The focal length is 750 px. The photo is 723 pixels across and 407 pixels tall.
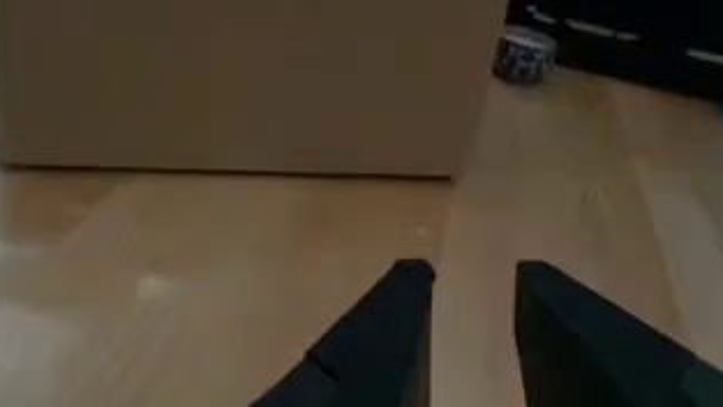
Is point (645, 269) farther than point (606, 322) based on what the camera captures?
Yes

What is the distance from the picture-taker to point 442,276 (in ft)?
1.21

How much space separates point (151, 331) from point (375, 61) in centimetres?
17.8

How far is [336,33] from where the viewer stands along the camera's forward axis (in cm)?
38.0

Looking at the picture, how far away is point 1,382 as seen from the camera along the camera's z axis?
271 mm

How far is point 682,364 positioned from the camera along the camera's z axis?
73mm

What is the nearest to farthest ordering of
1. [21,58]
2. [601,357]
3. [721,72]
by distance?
1. [601,357]
2. [21,58]
3. [721,72]

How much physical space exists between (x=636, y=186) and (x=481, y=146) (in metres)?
0.11

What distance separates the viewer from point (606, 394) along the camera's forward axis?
70 mm

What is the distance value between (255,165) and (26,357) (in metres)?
0.17

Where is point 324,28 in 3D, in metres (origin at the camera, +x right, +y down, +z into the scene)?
(-0.018, -0.089, 0.377)

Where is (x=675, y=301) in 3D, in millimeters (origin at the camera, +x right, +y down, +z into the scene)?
(163, 51, 382)

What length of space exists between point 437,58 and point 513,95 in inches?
8.44

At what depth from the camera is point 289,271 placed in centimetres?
35.3

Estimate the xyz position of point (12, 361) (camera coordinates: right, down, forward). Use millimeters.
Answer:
(-126, 57, 280)

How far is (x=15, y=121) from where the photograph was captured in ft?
1.21

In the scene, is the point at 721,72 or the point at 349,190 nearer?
the point at 349,190

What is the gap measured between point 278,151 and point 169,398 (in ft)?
0.56

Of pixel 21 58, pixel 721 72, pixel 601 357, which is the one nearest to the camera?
pixel 601 357

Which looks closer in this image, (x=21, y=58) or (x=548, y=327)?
(x=548, y=327)

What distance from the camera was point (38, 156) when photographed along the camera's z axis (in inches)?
15.08

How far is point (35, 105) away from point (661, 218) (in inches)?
14.15

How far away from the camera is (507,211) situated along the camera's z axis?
43.2cm
